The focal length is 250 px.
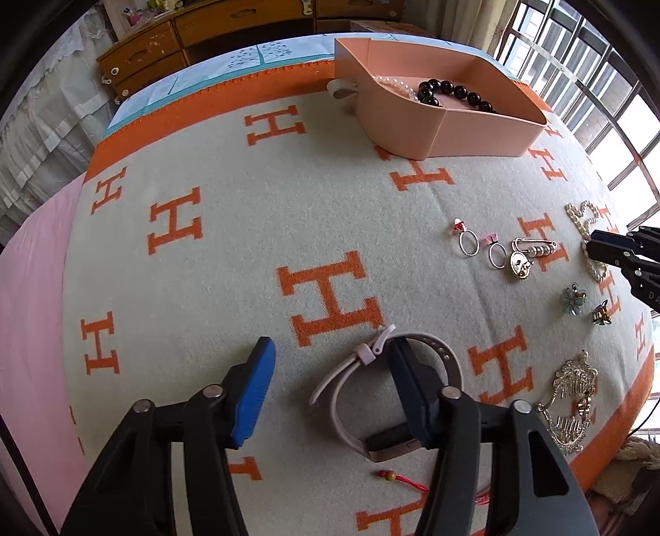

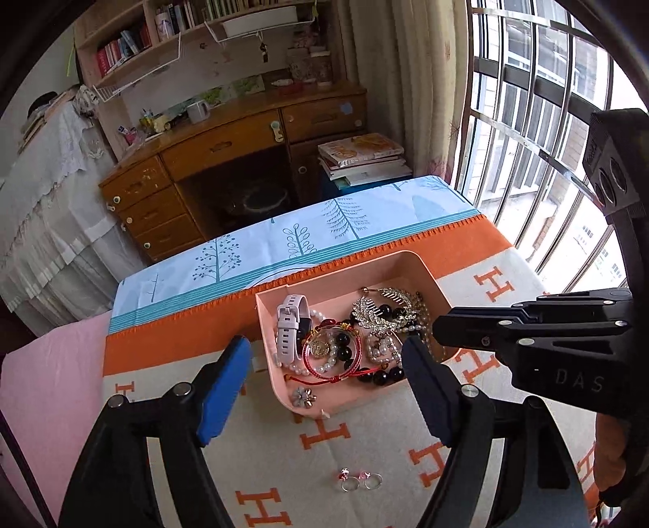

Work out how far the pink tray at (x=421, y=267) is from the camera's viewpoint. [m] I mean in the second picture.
0.251 meters
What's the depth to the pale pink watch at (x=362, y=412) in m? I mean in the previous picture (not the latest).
0.115 meters
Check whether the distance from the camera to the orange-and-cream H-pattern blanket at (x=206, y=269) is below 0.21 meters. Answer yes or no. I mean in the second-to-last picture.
yes
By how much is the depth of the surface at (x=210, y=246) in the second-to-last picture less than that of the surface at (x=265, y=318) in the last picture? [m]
0.103 meters
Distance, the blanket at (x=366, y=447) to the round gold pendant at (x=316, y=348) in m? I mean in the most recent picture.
0.113 meters
